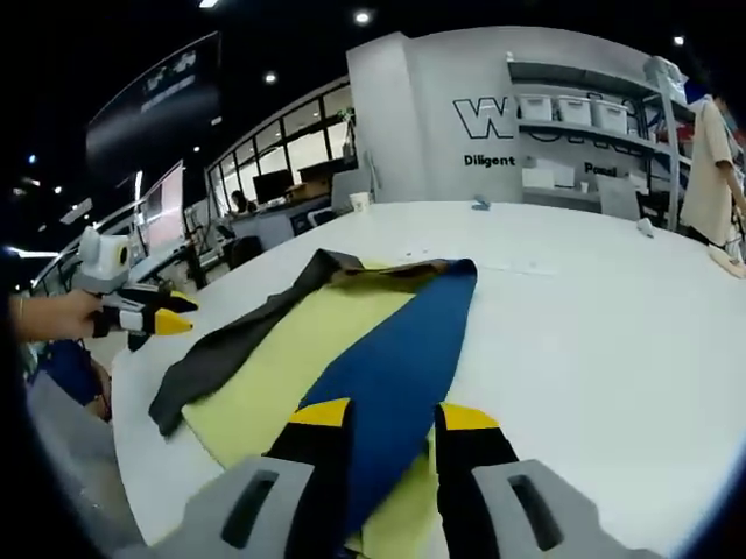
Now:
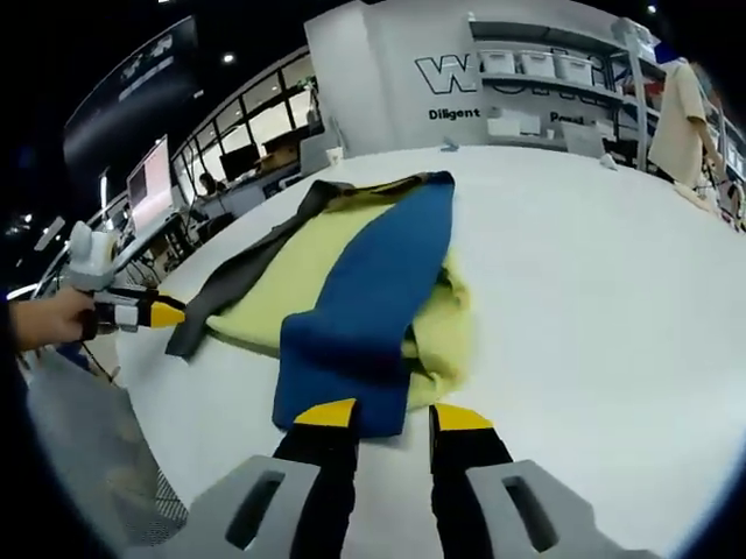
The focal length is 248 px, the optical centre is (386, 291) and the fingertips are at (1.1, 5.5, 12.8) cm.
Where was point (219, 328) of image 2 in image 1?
[193, 425]
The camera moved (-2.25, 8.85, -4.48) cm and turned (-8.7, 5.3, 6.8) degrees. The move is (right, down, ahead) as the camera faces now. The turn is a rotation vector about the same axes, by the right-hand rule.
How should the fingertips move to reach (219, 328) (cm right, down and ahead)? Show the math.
In image 1: (193, 425)
Lens distortion: too large to triangulate
Estimated depth ~ 20.8 cm
Right of the camera ~ -17.0 cm
Down from the camera ~ 3.8 cm
From the fingertips = (right, down, depth) - fingertips = (-17.0, 3.8, 20.8) - (1.1, 5.5, 12.8) = (-18.1, -1.7, 8.0) cm
Between the fingers? no
